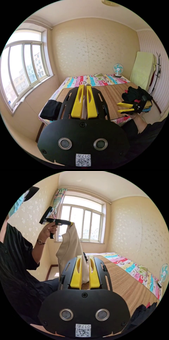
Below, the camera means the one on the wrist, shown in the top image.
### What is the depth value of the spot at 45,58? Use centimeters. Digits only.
127.3

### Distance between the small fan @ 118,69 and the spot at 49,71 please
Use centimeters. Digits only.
247.5

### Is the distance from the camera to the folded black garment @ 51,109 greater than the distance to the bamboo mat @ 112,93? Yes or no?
no

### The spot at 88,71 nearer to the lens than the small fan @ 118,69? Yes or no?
no

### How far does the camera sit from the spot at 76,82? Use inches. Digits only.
58.3

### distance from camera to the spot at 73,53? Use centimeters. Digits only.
154.5

